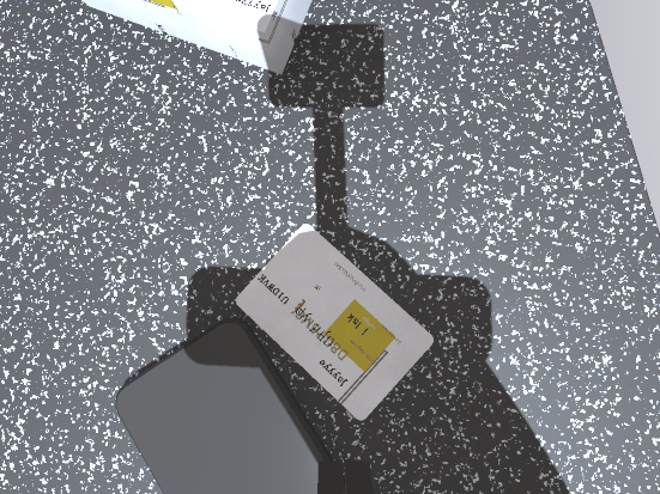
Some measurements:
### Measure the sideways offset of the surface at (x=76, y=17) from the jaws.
Left by 14.2 cm

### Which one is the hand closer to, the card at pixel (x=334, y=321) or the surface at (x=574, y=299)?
The card at pixel (x=334, y=321)

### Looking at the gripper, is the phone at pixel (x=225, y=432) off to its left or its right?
Left

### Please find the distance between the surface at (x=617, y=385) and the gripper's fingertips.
About 15.1 cm

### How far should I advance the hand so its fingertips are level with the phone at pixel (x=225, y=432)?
About 6.8 cm

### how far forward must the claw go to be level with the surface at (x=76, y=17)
About 16.3 cm

